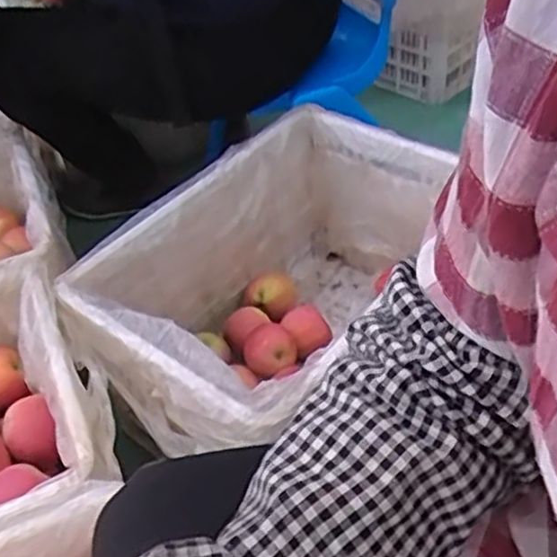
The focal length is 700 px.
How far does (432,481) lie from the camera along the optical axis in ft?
1.098

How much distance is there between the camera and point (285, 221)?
113.4 centimetres

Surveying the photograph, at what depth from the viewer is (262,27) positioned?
1.140 meters

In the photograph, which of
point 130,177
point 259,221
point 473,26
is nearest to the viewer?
point 259,221

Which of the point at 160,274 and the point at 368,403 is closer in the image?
the point at 368,403

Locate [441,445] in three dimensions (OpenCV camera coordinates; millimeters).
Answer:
(79, 81, 342)

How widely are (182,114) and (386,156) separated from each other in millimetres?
336

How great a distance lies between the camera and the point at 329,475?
334mm

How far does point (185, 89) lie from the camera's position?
1093 mm

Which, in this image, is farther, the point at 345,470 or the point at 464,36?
the point at 464,36

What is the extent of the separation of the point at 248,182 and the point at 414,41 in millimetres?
773

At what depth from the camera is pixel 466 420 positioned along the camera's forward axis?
35.2 centimetres

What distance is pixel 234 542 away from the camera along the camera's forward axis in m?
0.312

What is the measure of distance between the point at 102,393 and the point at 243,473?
11.77 inches

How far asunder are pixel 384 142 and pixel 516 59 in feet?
2.540

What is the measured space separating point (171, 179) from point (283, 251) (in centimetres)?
43.1

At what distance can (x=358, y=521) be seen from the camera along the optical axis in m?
0.321

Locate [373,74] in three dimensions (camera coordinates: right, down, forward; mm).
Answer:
(163, -352, 1200)

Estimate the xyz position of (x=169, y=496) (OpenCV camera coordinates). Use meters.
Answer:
(-0.081, 0.162, 0.520)

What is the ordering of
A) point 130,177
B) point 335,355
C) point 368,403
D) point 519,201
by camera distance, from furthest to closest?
1. point 130,177
2. point 335,355
3. point 368,403
4. point 519,201

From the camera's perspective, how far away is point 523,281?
28.2 cm

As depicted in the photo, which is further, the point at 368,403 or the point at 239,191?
the point at 239,191

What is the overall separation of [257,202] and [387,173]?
0.644 feet
